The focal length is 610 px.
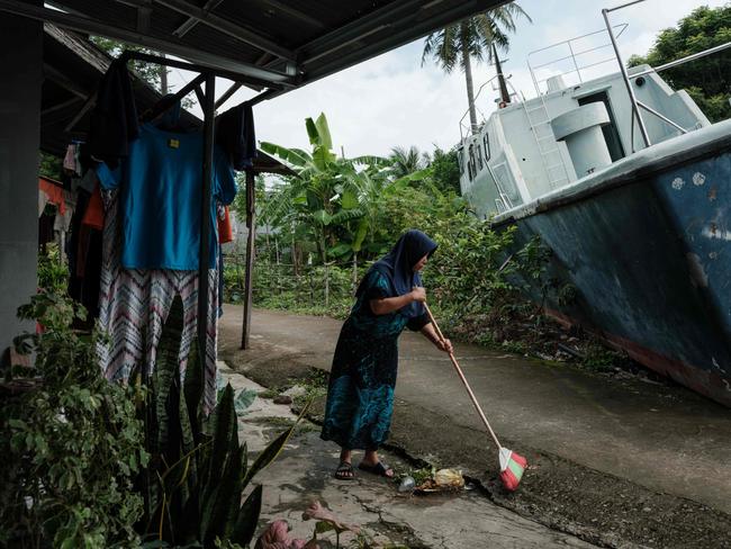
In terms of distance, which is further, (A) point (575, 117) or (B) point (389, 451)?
(A) point (575, 117)

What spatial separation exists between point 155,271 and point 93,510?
6.26 ft

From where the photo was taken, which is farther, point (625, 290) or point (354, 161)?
point (354, 161)

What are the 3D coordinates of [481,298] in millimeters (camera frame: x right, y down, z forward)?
(1615, 336, 8414)

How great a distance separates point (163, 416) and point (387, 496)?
1.58 meters

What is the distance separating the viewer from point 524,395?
5.30 metres

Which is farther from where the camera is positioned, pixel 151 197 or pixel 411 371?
pixel 411 371

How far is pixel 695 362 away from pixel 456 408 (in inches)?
75.7

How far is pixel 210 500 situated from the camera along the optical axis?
213cm

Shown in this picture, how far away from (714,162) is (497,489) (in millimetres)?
2518

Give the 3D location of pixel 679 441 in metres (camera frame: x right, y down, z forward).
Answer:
(2.07, 1.10, 4.00)

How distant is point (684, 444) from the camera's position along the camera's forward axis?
393cm

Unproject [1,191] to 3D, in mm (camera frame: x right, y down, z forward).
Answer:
(-1603, -364, 2672)

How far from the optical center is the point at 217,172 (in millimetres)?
3584

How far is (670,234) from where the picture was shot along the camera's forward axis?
4.38 metres

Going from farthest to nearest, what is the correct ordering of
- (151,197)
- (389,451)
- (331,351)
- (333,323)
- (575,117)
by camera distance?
(333,323) > (331,351) > (575,117) > (389,451) > (151,197)

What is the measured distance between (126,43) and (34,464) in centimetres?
204

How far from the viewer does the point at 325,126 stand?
15.1 meters

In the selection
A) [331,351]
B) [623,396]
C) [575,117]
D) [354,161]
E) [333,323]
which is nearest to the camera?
[623,396]

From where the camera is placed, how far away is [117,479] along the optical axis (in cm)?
198

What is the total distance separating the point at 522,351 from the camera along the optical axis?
7367mm

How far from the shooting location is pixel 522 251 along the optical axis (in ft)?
23.5

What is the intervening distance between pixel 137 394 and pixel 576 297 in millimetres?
5467
